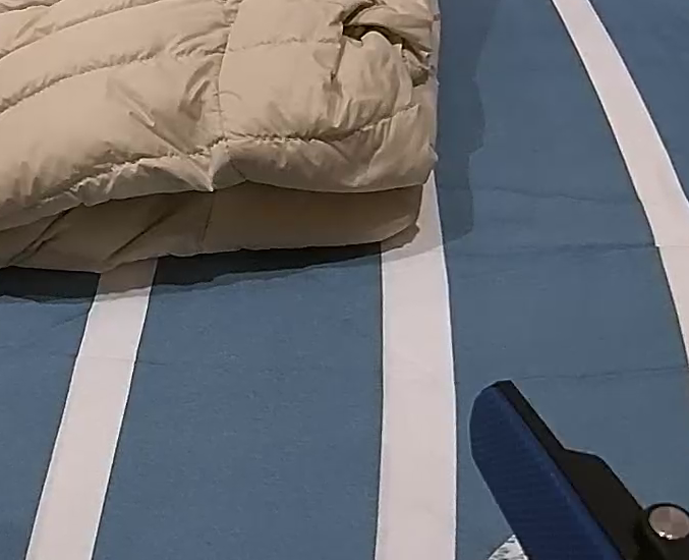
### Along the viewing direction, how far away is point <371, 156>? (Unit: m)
Looks like 0.247 m.

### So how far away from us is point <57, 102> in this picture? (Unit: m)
0.230 m, roughly.

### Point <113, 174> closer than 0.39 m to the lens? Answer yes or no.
Yes.

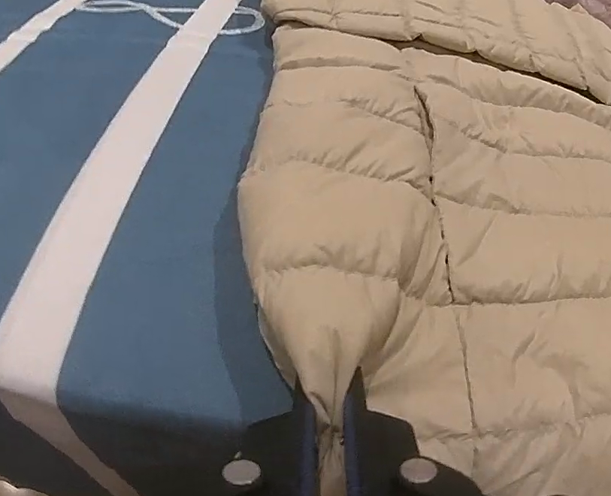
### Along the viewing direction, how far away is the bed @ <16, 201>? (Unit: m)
Looks like 0.165 m.

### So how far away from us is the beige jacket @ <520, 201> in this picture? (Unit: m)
0.187 m, roughly.

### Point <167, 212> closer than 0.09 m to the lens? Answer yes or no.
No.

